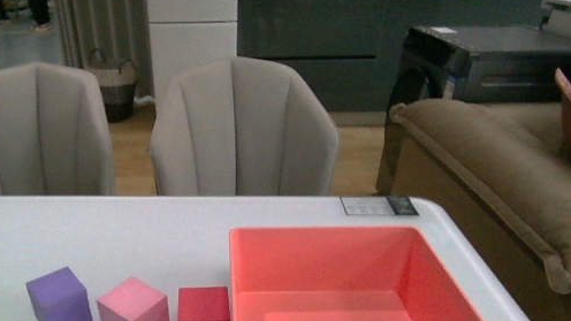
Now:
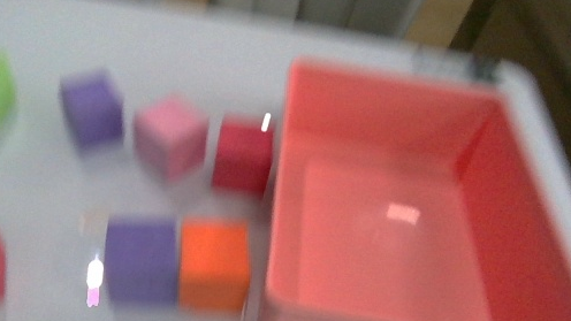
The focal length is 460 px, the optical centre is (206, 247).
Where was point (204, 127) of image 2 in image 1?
[164, 298]
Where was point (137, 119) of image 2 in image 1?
[102, 300]
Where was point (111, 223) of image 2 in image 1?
out of view
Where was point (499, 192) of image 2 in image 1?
[438, 312]
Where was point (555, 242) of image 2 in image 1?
out of view
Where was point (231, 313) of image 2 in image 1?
out of view
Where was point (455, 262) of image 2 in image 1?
out of view
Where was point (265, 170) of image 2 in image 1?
out of view
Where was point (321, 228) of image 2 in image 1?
out of view
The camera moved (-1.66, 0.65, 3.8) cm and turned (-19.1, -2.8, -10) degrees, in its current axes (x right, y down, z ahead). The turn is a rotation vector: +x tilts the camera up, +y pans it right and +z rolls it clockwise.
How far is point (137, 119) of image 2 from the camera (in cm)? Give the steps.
Match in image 1: (102, 300)
Lens distortion: small
Without the rotation = (102, 300) rotated by (19.1, 2.8, 10) degrees = (129, 128)
Disparity in y = 128 − 119 = 9 px, too small to triangulate
Estimated depth ≈ 50.3 cm
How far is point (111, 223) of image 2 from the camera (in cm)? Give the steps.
Match in image 1: out of view, so can't triangulate
Estimated depth ≈ 40.9 cm
